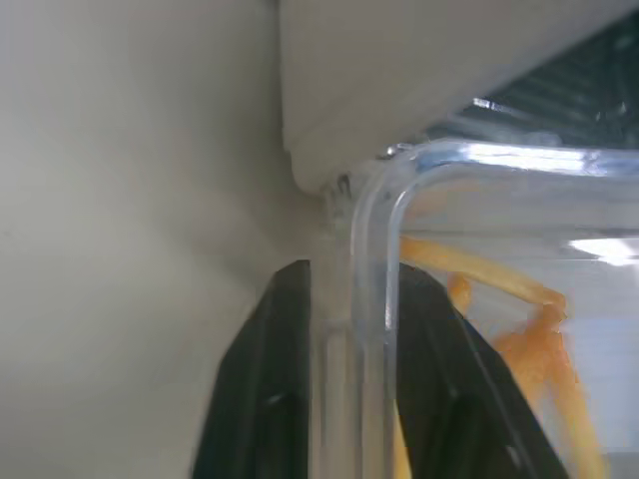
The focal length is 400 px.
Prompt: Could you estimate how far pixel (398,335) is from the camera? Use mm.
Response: 74

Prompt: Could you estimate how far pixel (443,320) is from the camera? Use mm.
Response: 70

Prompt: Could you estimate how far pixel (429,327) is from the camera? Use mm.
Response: 69

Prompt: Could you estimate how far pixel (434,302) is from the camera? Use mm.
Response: 75

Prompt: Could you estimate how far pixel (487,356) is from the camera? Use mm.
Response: 66

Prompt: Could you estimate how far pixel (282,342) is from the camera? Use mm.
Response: 65

